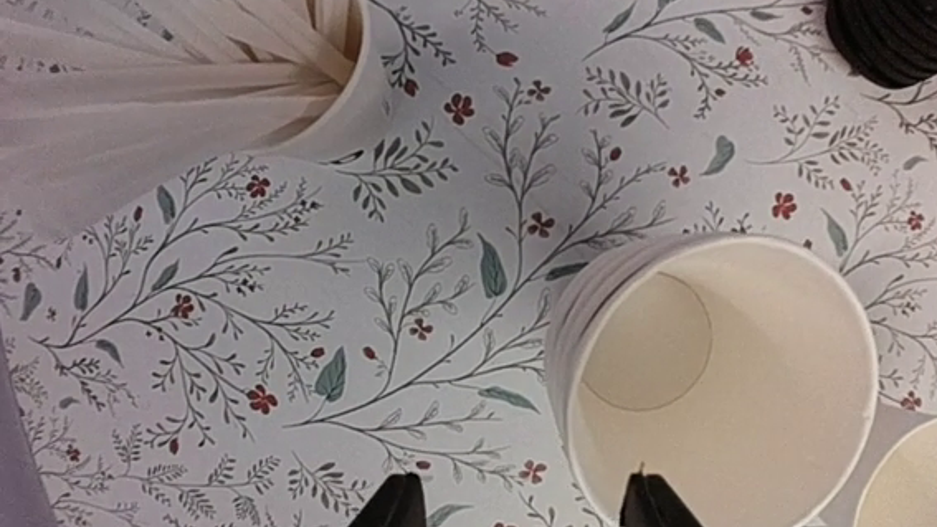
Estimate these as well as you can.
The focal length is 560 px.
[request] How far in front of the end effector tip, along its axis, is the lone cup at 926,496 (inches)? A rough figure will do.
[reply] Around 3 in
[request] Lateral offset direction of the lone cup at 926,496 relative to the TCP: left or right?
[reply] Right
